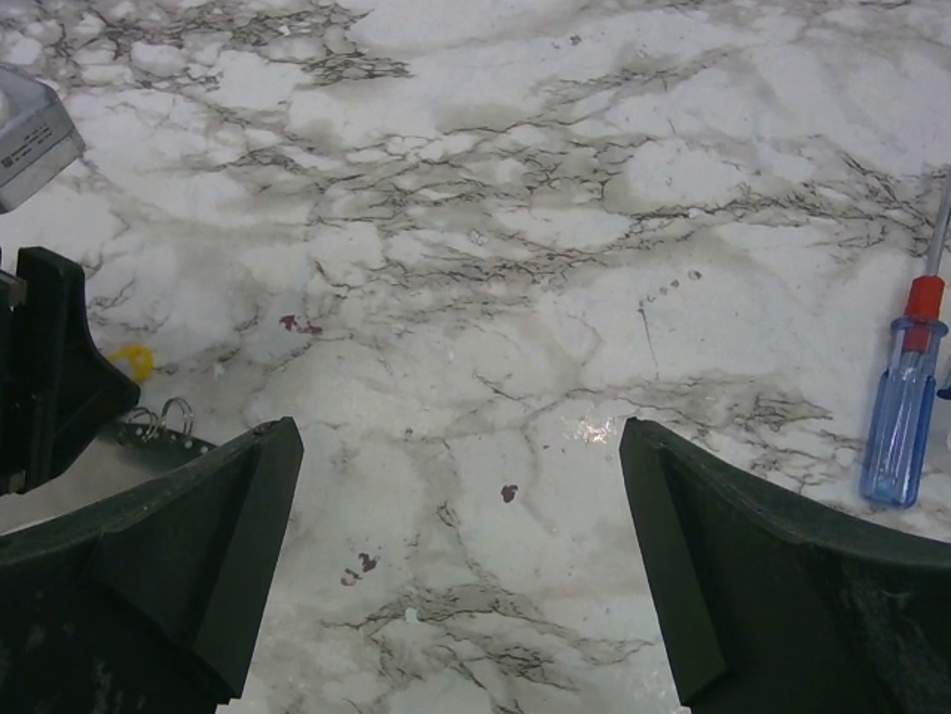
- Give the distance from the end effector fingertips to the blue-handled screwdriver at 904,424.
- 9.8in.
